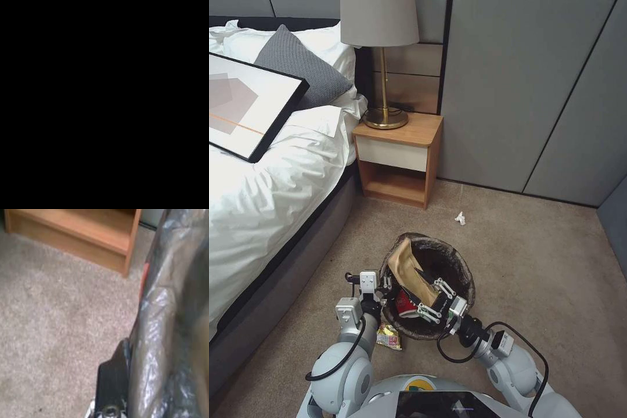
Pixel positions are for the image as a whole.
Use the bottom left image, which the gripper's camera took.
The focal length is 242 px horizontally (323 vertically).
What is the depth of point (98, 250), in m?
0.719
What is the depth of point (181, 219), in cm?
12.3
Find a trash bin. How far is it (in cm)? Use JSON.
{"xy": [159, 331], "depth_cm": 11.3}
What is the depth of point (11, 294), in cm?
59.8
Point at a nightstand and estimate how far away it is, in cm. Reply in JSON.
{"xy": [76, 224], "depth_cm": 71.8}
